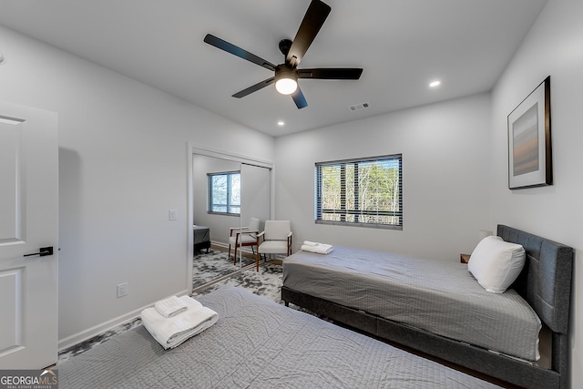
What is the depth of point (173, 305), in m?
1.337
